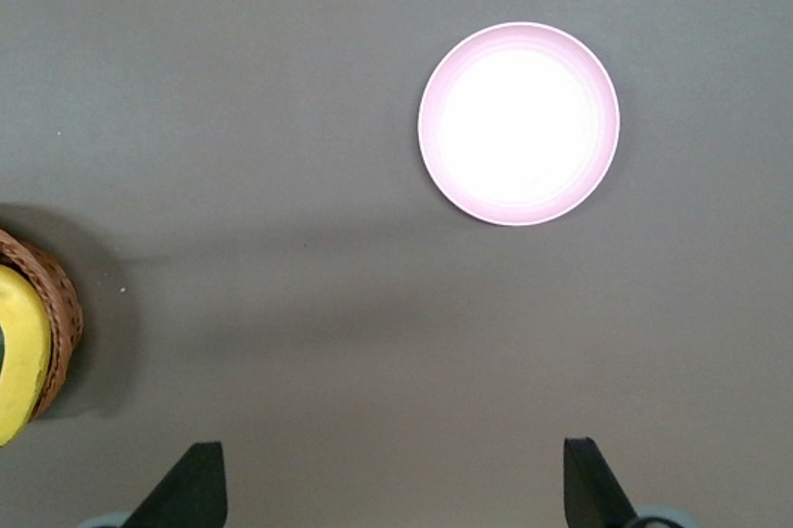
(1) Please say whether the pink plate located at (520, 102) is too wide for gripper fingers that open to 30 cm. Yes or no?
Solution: No.
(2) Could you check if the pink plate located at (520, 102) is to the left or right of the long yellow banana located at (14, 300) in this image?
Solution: Right.
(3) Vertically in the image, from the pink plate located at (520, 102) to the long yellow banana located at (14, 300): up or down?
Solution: Down.
